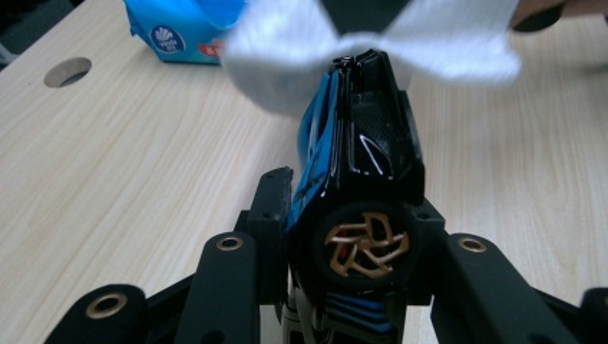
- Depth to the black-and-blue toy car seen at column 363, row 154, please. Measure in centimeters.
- 7.2 centimeters
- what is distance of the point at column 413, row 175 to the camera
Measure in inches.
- 2.7 inches
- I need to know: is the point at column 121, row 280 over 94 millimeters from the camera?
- Yep
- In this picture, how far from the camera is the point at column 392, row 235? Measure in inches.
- 2.7 inches
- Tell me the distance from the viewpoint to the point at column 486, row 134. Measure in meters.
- 0.231 meters
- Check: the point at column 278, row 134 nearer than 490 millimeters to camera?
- Yep
